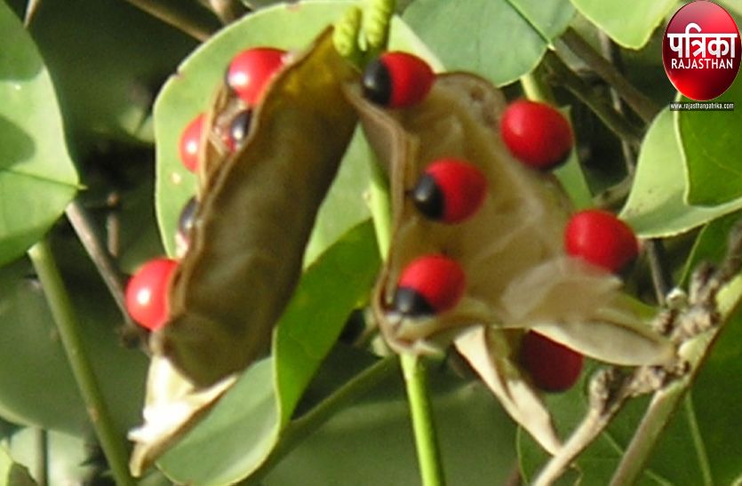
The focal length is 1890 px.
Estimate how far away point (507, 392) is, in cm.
14.9
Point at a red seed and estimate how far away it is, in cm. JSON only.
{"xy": [536, 134], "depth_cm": 15.2}
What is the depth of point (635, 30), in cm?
17.7
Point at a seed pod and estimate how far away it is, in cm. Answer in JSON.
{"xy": [494, 252], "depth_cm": 14.9}
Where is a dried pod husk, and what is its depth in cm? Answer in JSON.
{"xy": [246, 241], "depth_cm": 14.7}
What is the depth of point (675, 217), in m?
0.18
